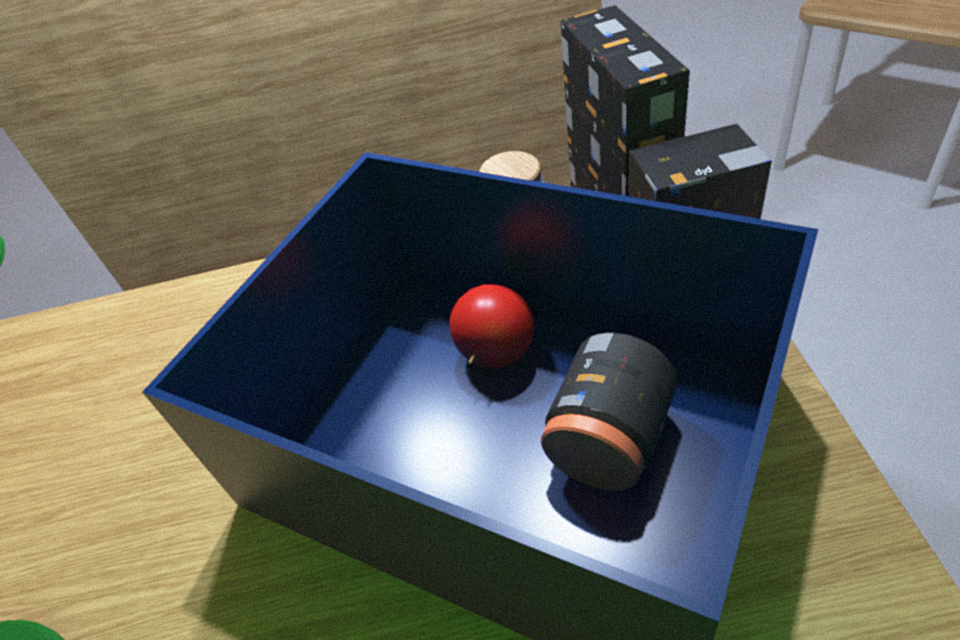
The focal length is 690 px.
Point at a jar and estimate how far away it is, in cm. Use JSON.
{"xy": [609, 411], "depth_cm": 51.7}
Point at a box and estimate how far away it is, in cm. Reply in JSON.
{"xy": [617, 96], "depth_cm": 60.9}
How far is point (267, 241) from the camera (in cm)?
123.3
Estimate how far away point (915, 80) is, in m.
2.190
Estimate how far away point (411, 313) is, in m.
0.740
